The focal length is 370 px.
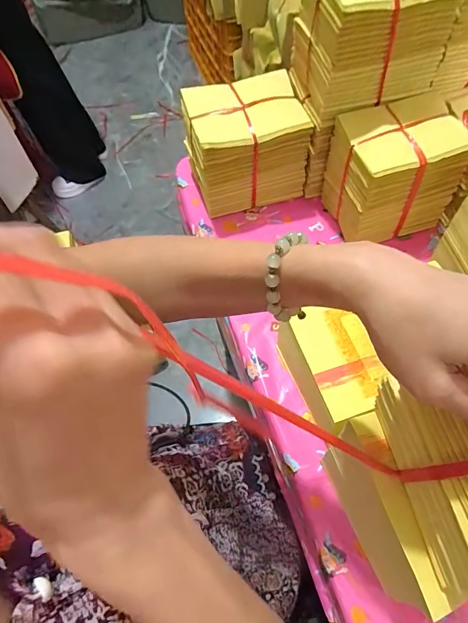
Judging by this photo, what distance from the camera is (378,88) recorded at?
51.5 cm

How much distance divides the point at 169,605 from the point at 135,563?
0.03 metres

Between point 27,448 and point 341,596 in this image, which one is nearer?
point 27,448

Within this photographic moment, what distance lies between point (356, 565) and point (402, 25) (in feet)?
2.02

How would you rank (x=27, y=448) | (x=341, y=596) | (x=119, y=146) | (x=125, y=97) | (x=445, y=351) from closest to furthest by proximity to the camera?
1. (x=27, y=448)
2. (x=445, y=351)
3. (x=341, y=596)
4. (x=119, y=146)
5. (x=125, y=97)

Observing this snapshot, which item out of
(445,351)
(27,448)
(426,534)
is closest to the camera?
(27,448)

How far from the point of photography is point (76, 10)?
7.144ft

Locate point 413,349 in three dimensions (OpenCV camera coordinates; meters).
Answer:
(0.088, 0.019, 0.171)

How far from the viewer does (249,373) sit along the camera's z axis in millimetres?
507

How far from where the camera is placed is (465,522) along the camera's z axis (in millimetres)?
208

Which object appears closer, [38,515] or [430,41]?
[38,515]

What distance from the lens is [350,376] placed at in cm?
41.9

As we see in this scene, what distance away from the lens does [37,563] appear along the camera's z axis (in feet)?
0.65

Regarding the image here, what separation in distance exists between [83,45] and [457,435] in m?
2.61

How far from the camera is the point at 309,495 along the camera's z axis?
412 millimetres

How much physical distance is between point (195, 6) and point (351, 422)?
206.3 cm

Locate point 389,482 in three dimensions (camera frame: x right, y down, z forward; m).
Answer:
(0.137, 0.151, 0.294)

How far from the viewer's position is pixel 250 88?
1.961ft

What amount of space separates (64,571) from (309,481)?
0.953 ft

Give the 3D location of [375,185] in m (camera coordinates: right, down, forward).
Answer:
(0.191, -0.159, 0.500)

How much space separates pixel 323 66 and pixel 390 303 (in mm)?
438

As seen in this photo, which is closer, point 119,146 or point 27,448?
point 27,448

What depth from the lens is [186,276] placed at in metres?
0.26
